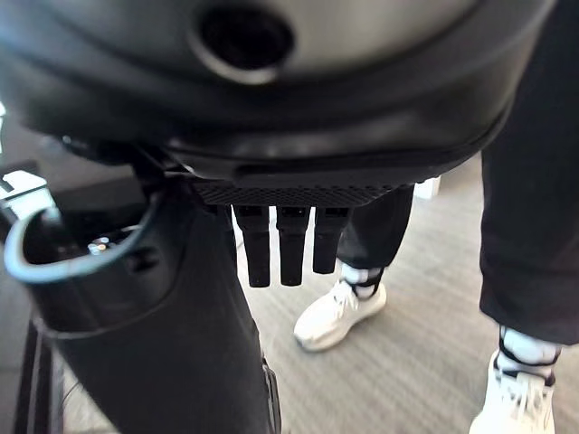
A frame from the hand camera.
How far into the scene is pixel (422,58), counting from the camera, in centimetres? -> 4.5
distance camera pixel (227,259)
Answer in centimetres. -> 6.6
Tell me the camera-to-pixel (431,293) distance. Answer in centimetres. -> 66.7
